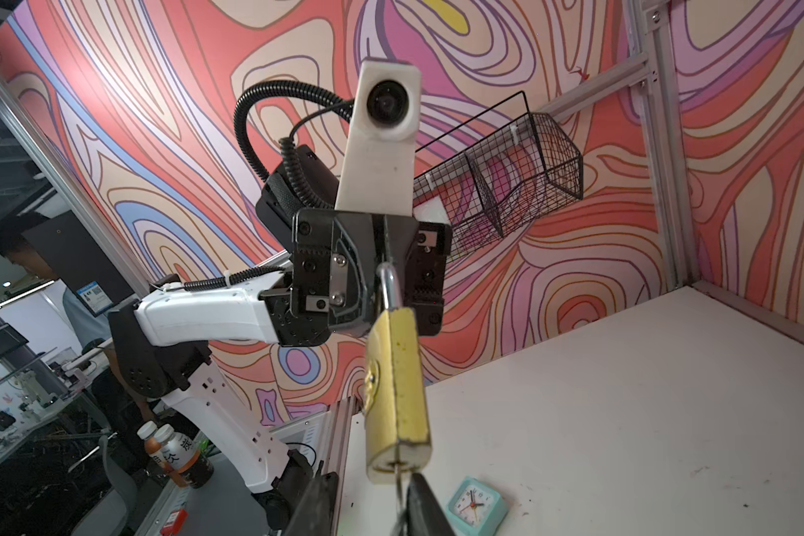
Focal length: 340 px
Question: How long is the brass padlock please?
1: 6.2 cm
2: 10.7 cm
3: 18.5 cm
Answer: 1: 6.2 cm

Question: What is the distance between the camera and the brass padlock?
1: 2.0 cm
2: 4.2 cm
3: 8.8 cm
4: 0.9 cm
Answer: 3: 8.8 cm

